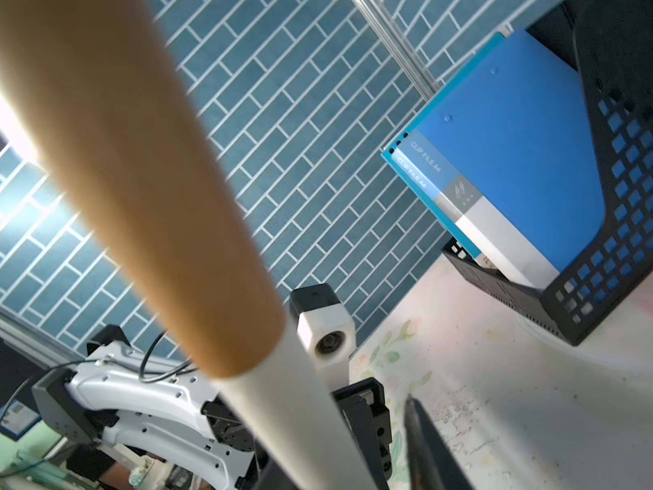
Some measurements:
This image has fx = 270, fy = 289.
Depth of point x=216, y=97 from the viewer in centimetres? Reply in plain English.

I'd say 64.3cm.

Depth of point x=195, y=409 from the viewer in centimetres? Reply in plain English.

I'd say 31.0cm.

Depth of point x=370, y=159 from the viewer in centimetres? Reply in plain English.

I'd say 70.3cm.

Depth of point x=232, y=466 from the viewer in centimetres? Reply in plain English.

I'd say 39.0cm.

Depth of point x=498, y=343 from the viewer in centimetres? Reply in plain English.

I'd say 39.3cm.

